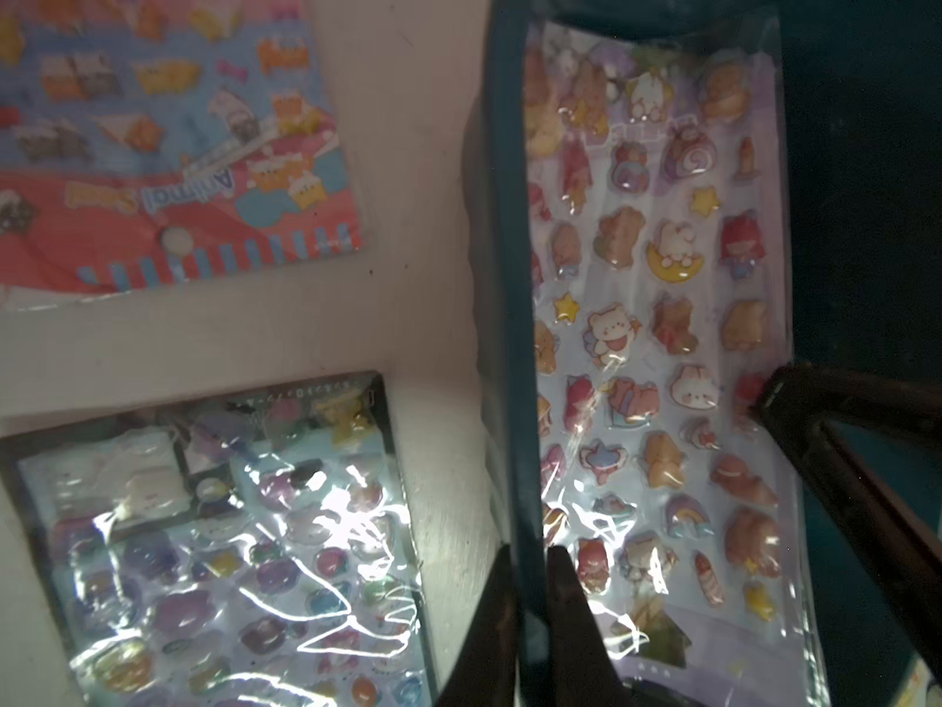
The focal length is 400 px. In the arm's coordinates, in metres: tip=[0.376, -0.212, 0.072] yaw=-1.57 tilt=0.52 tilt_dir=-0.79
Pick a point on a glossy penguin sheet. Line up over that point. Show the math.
Glossy penguin sheet: pixel (215, 519)
Spot straight below the gripper: (472, 475)
Offset right in the picture: about -0.079 m
Offset up in the picture: about -0.001 m
Picture right, in the arm's axes = (cos(yaw), sin(yaw)) = (cos(-1.57), sin(-1.57)) = (0.001, -1.000)
Picture up, in the arm's axes = (-sin(yaw), cos(yaw)) = (1.000, 0.001)
Move = offset right * picture right + offset up * picture up = -0.079 * (0.001, -1.000) + (-0.001) * (1.000, 0.001) = (-0.001, 0.079) m
New position = tip + move = (0.376, -0.212) + (-0.001, 0.079) = (0.375, -0.133) m
Length of the move = sqrt((-0.001)^2 + 0.079^2) = 0.079 m
Lined up to begin with (within 0.02 m)? 0.079 >= 0.02, so no
